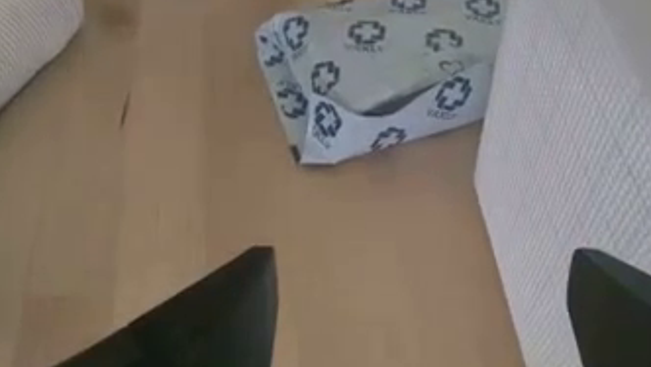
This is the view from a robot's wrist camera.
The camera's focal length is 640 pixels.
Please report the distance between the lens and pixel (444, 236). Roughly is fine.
Around 0.36 meters

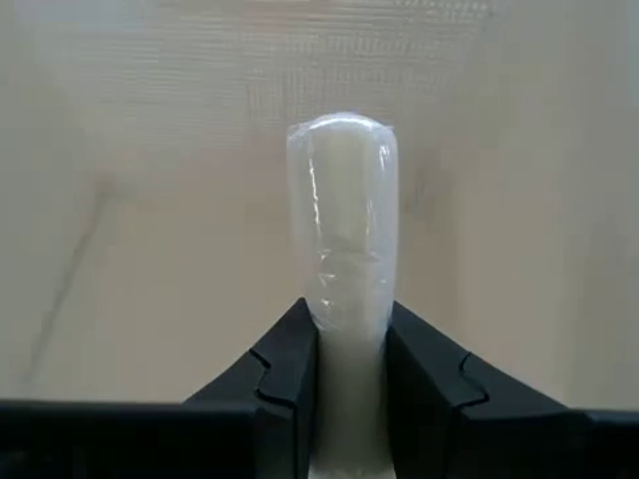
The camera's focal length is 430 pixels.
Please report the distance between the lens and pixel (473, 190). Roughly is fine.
Around 0.27 meters

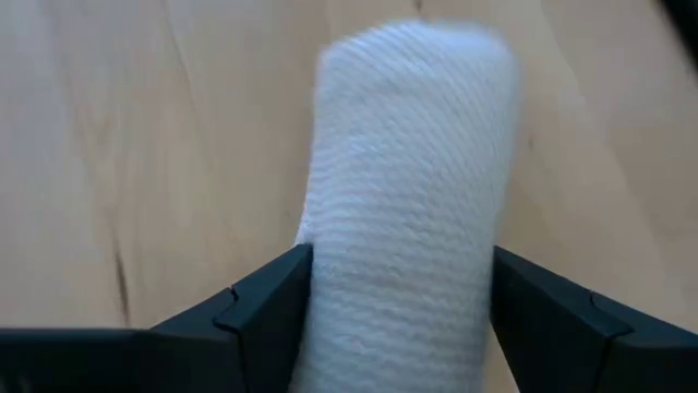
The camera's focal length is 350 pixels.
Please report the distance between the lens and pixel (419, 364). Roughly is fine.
Around 0.09 meters

